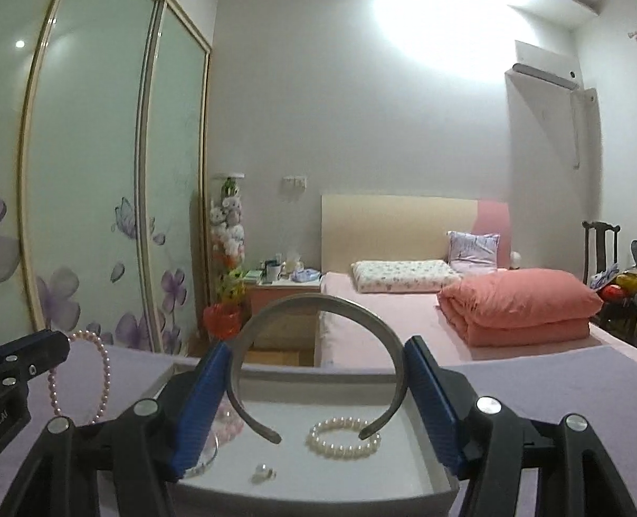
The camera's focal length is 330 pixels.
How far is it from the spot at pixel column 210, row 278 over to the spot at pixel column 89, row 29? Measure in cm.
~192.5 centimeters
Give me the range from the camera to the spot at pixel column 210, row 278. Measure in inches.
~94.4 inches
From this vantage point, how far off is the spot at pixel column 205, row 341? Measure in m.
~2.173 meters
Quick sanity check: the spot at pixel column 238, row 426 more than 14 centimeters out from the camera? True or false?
true
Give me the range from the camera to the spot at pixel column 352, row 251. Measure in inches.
~89.7 inches
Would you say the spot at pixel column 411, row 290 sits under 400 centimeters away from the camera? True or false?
true
